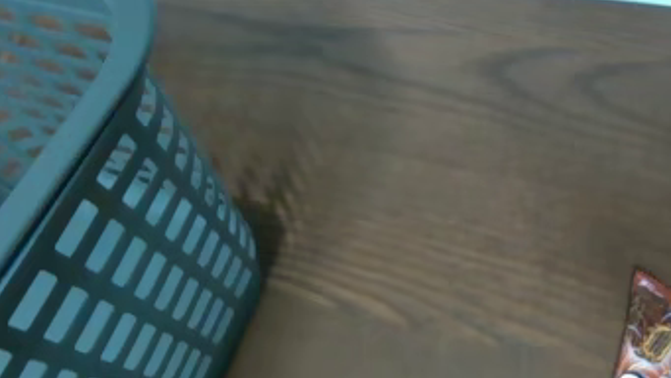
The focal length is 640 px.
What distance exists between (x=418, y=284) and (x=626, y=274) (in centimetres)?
16.3

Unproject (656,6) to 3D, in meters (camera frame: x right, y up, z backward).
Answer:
(0.303, 0.174, -0.564)

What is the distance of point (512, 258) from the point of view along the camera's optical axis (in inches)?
19.42

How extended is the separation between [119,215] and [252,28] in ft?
1.297

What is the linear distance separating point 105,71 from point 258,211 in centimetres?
29.3

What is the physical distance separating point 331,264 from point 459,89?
19.9 cm

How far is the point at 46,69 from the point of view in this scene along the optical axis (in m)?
0.454

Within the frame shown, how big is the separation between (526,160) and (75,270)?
1.163 feet

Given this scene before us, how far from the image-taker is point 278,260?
1.823 feet

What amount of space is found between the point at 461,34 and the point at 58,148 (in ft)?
1.392

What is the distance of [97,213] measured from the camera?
327 millimetres

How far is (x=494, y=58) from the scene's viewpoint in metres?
0.589

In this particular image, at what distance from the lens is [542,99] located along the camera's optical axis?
0.554 m

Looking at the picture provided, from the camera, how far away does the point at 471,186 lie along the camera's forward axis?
1.753 ft

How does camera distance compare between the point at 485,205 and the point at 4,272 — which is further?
the point at 485,205

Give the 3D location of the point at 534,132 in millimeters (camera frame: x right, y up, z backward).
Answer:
(174, 49, -540)

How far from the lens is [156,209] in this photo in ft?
1.223

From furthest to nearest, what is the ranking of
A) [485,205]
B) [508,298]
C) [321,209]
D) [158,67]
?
[158,67]
[321,209]
[485,205]
[508,298]

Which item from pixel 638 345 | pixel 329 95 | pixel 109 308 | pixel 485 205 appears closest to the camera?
pixel 109 308

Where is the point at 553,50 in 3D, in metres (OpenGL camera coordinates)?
(0.204, 0.130, -0.574)

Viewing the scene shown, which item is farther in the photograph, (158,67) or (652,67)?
(158,67)

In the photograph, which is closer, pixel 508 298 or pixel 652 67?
pixel 508 298

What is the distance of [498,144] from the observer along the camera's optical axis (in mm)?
545
